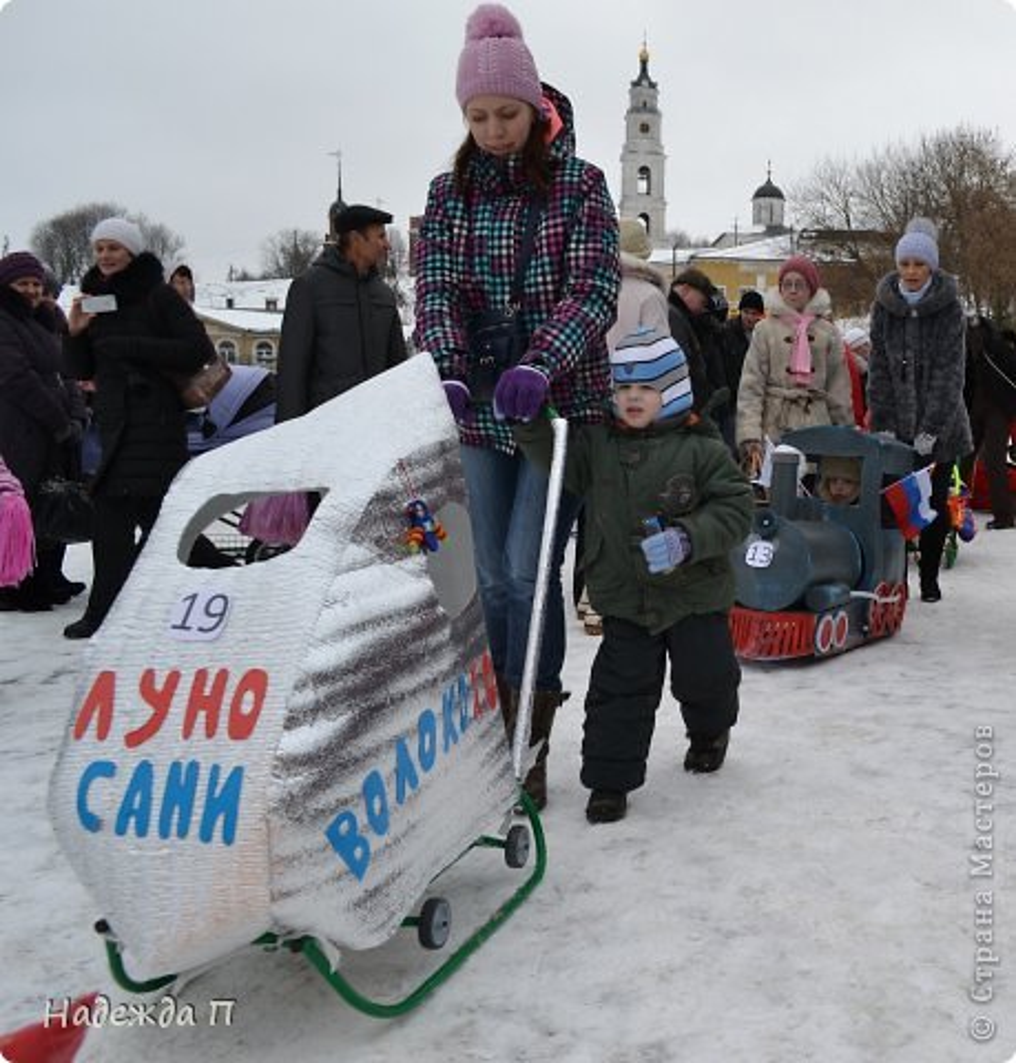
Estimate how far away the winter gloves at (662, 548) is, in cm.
292.6
